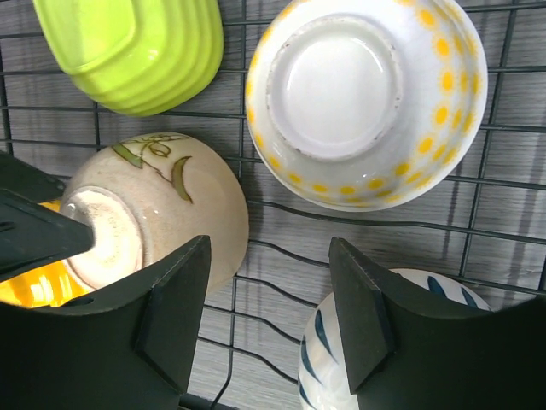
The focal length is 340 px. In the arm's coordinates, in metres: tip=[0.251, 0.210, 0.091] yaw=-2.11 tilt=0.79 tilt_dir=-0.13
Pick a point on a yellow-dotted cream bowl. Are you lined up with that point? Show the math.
Yellow-dotted cream bowl: at (367, 90)
Going straight down, the gripper lands at: (312, 215)
Gap right in the picture ≈ 0.040 m
Gap up in the picture ≈ 0.064 m
Picture right, in the arm's axes = (cos(yaw), sin(yaw)) = (cos(-2.11), sin(-2.11)) = (-0.513, -0.858)
Picture up, in the arm's axes = (-sin(yaw), cos(yaw)) = (0.858, -0.513)
Move = gap right × picture right + gap up × picture up = 0.040 × (-0.513, -0.858) + 0.064 × (0.858, -0.513) = (0.034, -0.067) m
Goal = tip + move = (0.251, 0.210) + (0.034, -0.067) = (0.285, 0.143) m
Length of the move = √(0.034² + (-0.067)²) = 0.075 m
Lined up (within 0.02 m)? 0.075 ≥ 0.02, so no
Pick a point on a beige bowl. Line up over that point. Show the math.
Beige bowl: at (154, 191)
Going straight down, the gripper lands at: (312, 215)
Gap right in the picture ≈ -0.059 m
Gap up in the picture ≈ 0.021 m
Picture right, in the arm's axes = (cos(yaw), sin(yaw)) = (cos(-2.11), sin(-2.11)) = (-0.513, -0.858)
Picture up, in the arm's axes = (-sin(yaw), cos(yaw)) = (0.858, -0.513)
Move = gap right × picture right + gap up × picture up = -0.059 × (-0.513, -0.858) + 0.021 × (0.858, -0.513) = (0.048, 0.040) m
Goal = tip + move = (0.251, 0.210) + (0.048, 0.040) = (0.299, 0.250) m
Length of the move = √(0.048² + 0.040²) = 0.062 m
Lined up before the move (within 0.02 m)? 0.062 ≥ 0.02, so no
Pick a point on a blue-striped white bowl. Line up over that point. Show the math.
Blue-striped white bowl: at (322, 384)
Going straight down, the gripper lands at: (312, 215)
Gap right in the picture ≈ 0.029 m
Gap up in the picture ≈ -0.060 m
Picture right, in the arm's axes = (cos(yaw), sin(yaw)) = (cos(-2.11), sin(-2.11)) = (-0.513, -0.858)
Picture up, in the arm's axes = (-sin(yaw), cos(yaw)) = (0.858, -0.513)
Move = gap right × picture right + gap up × picture up = 0.029 × (-0.513, -0.858) + (-0.060) × (0.858, -0.513) = (-0.066, 0.006) m
Goal = tip + move = (0.251, 0.210) + (-0.066, 0.006) = (0.185, 0.216) m
Length of the move = √((-0.066)² + 0.006²) = 0.066 m
Lined up before the move (within 0.02 m)? 0.066 ≥ 0.02, so no
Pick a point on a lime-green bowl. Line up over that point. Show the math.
Lime-green bowl: at (141, 55)
Going straight down, the gripper lands at: (312, 215)
Gap right in the picture ≈ -0.065 m
Gap up in the picture ≈ 0.085 m
Picture right, in the arm's axes = (cos(yaw), sin(yaw)) = (cos(-2.11), sin(-2.11)) = (-0.513, -0.858)
Picture up, in the arm's axes = (-sin(yaw), cos(yaw)) = (0.858, -0.513)
Move = gap right × picture right + gap up × picture up = -0.065 × (-0.513, -0.858) + 0.085 × (0.858, -0.513) = (0.106, 0.012) m
Goal = tip + move = (0.251, 0.210) + (0.106, 0.012) = (0.357, 0.222) m
Length of the move = √(0.106² + 0.012²) = 0.107 m
Lined up before the move (within 0.02 m)? 0.107 ≥ 0.02, so no
